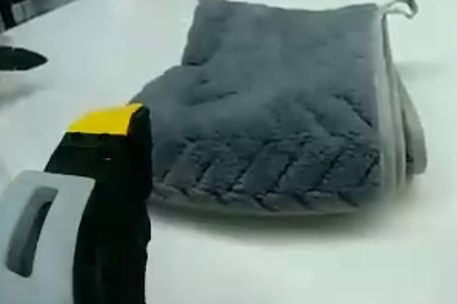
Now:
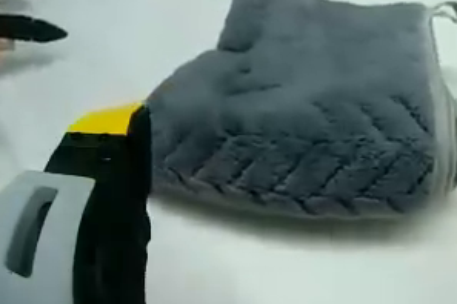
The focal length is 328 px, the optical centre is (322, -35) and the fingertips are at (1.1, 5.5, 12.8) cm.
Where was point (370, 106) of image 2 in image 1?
[313, 105]
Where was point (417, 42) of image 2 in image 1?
[365, 40]
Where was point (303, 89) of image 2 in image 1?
[258, 94]
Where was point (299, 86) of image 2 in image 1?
[254, 92]
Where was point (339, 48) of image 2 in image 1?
[292, 53]
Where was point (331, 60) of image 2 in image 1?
[284, 65]
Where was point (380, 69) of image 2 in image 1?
[329, 69]
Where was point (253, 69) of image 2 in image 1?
[212, 80]
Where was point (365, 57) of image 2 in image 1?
[315, 59]
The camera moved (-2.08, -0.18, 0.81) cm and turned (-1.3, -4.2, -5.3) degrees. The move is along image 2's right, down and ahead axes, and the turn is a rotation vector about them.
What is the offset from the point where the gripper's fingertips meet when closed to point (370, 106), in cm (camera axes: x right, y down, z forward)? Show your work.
In image 1: (313, 105)
Lens distortion: too large to triangulate
Depth: about 13.8 cm
Right of the camera: about 2.2 cm
Down from the camera: about 6.5 cm
From the fingertips = (right, down, depth) - fingertips = (2.2, 6.5, 13.8) - (1.1, 5.5, 12.8) = (1.1, 1.0, 1.0) cm
Is that point where the fingertips would close? maybe
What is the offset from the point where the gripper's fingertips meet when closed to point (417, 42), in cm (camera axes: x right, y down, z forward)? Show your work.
In image 1: (365, 40)
Lens distortion: too large to triangulate
Depth: about 18.4 cm
Right of the camera: about 5.6 cm
Down from the camera: about 4.6 cm
From the fingertips = (right, down, depth) - fingertips = (5.6, 4.6, 18.4) - (1.1, 5.5, 12.8) = (4.5, -0.9, 5.6) cm
Is that point where the fingertips would close? no
